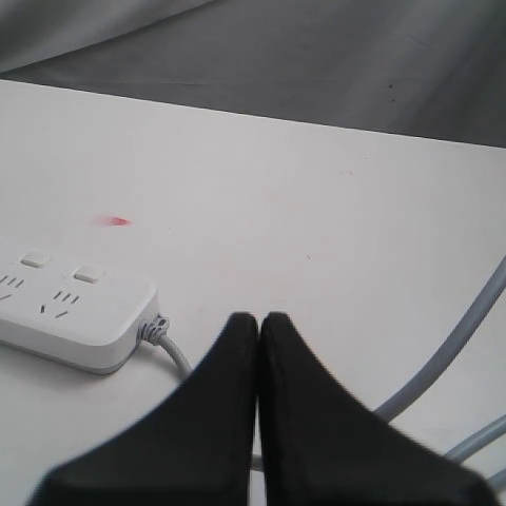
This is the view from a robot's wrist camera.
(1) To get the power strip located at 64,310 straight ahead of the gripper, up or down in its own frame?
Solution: down
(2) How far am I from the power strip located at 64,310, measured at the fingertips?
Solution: 9.6 in
